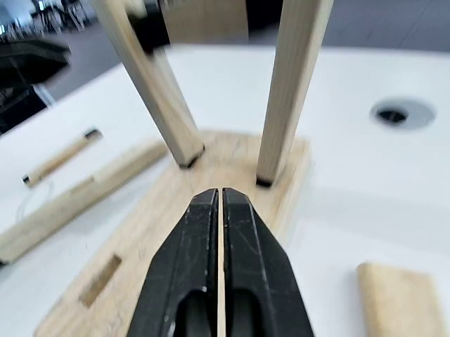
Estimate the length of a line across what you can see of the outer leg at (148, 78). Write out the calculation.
Physical size ≈ 3.0 cm
Endpoints: (135, 86), (164, 70)
Size in pixels = sqrt((164 - 135)^2 + (86 - 70)^2) = 33 px
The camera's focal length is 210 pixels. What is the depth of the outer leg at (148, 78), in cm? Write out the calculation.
Distance = focal length * physical size / size in pixels = 210 * 3.0 / 33 = 19.1 cm
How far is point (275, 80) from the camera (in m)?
0.131
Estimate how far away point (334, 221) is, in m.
0.180
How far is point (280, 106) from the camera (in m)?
0.140
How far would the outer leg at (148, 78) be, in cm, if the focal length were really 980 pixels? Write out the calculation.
Distance = focal length * physical size / size in pixels = 980 * 3.0 / 33 = 89.1 cm
